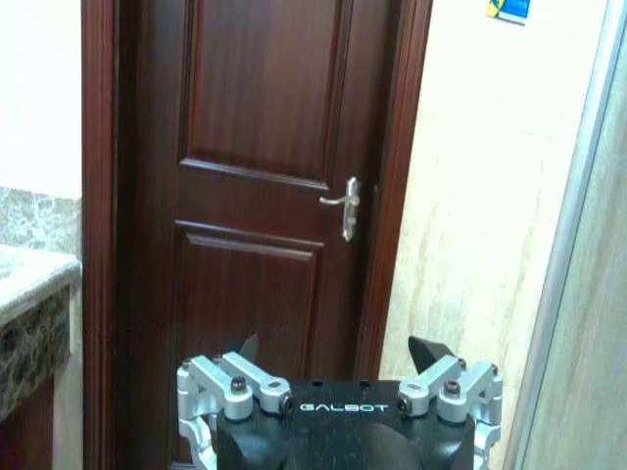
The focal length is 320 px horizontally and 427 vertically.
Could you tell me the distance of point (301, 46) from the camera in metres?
0.884

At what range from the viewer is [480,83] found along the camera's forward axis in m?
0.866

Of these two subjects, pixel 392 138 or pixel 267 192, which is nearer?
pixel 392 138

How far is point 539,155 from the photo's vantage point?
0.914 metres

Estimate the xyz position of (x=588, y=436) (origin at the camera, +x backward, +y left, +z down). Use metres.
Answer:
(-0.973, -0.837, 0.461)

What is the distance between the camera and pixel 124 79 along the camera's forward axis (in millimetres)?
780

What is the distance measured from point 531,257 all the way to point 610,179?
0.255 meters

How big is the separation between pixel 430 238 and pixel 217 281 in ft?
2.079

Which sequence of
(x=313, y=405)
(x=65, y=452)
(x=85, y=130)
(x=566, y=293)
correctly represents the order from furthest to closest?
(x=566, y=293), (x=65, y=452), (x=85, y=130), (x=313, y=405)

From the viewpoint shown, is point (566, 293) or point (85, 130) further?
point (566, 293)

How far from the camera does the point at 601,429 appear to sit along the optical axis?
94.1 centimetres

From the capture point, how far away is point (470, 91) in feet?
2.838

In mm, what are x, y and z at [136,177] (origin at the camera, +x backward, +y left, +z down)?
(-871, 503, -126)

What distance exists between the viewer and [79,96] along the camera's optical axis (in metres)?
0.752

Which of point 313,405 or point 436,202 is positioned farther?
point 436,202

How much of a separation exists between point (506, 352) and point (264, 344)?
2.501ft

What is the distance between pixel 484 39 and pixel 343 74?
0.385 metres

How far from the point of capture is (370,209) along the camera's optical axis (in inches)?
36.38

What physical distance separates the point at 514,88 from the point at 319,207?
0.601 metres

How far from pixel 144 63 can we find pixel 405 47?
2.256 ft

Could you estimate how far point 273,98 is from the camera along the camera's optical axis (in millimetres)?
895

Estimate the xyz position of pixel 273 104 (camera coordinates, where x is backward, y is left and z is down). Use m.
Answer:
(-0.897, 0.126, -0.285)

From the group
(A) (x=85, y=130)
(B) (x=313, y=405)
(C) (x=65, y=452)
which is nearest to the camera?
(B) (x=313, y=405)
